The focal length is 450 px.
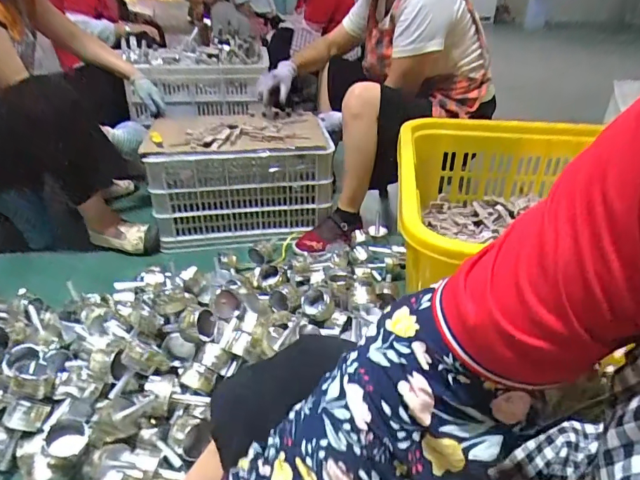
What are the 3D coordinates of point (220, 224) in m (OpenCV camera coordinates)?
(-0.284, -0.045, 1.267)

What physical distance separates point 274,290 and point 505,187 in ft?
2.03

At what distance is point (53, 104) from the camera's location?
119.5cm

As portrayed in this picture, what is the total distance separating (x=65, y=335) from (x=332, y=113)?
927 mm

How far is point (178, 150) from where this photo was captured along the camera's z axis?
1144 mm

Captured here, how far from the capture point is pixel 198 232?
1.25 m

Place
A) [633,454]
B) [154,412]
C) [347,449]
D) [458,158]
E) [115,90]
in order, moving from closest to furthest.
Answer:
[633,454], [347,449], [154,412], [458,158], [115,90]

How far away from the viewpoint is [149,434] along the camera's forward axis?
0.73 meters

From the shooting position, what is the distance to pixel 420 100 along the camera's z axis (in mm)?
1217

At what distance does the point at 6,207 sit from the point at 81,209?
24.0 cm

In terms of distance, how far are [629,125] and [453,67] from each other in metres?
1.04

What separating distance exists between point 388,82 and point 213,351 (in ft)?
2.61

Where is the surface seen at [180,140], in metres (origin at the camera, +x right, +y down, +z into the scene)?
(-0.363, -0.261, 1.165)

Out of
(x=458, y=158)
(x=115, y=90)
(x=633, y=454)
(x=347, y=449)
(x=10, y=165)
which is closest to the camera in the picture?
(x=633, y=454)

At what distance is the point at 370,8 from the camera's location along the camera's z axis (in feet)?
3.96

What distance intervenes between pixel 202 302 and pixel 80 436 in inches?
15.41

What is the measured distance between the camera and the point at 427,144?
1.05 meters

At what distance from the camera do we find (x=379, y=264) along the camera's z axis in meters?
1.17

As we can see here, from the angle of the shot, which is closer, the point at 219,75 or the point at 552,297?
the point at 552,297

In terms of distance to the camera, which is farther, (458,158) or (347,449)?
(458,158)

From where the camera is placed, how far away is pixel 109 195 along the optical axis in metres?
1.51

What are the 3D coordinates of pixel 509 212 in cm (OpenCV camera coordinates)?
(45.1, -6.4, 106.4)
